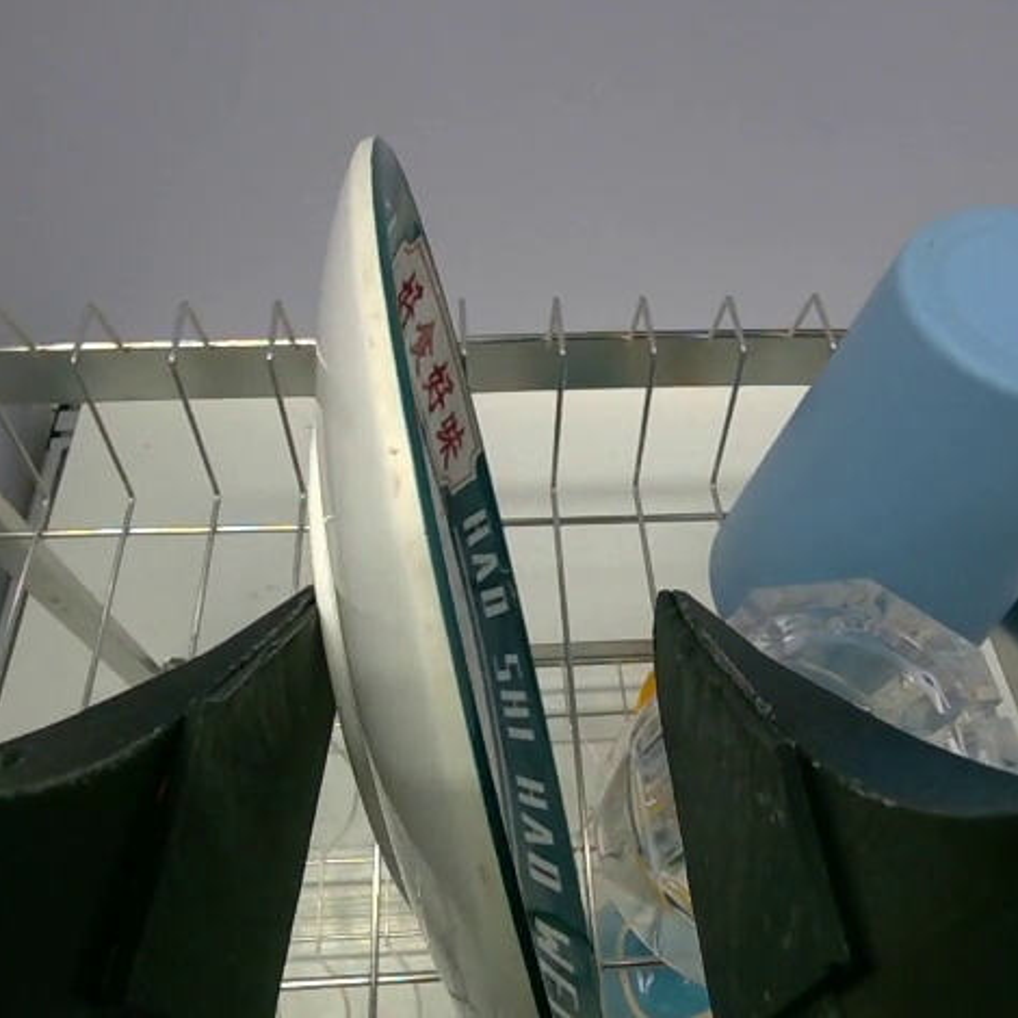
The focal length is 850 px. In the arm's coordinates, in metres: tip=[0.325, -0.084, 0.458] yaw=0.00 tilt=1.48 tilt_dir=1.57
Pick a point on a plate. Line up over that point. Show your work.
Plate: at (451, 731)
Where the gripper would land: (474, 941)
Offset right in the picture ≈ -0.005 m
Offset up in the picture ≈ -0.035 m (measured in the arm's xy plane; from this camera angle, the point appears above the landing spot)
Picture right, in the arm's axes = (cos(yaw), sin(yaw)) = (cos(0.00), sin(0.00)) = (1.000, 0.000)
Picture up, in the arm's axes = (-sin(yaw), cos(yaw)) = (0.000, 1.000)
Move = offset right · picture right + offset up · picture up = -0.005 · (1.000, 0.000) + (-0.035) · (0.000, 1.000) = (-0.005, -0.035) m
New position = tip + move = (0.325, -0.084) + (-0.005, -0.035) = (0.320, -0.119) m
Distance to move = √((-0.005)² + (-0.035)²) = 0.035 m
Lined up before the move (within 0.02 m)? 0.035 ≥ 0.02, so no
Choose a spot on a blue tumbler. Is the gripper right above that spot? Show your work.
Blue tumbler: at (1003, 367)
Where the gripper would land: (474, 941)
Offset right in the picture ≈ 0.095 m
Offset up in the picture ≈ 0.046 m
Picture right, in the arm's axes = (cos(yaw), sin(yaw)) = (cos(0.00), sin(0.00)) = (1.000, 0.000)
Picture up, in the arm's axes = (-sin(yaw), cos(yaw)) = (0.000, 1.000)
Move = offset right · picture right + offset up · picture up = 0.095 · (1.000, 0.000) + 0.046 · (0.000, 1.000) = (0.095, 0.046) m
New position = tip + move = (0.325, -0.084) + (0.095, 0.046) = (0.420, -0.038) m
Distance to move = √(0.095² + 0.046²) = 0.106 m
Lined up (within 0.02 m)? 0.106 ≥ 0.02, so no
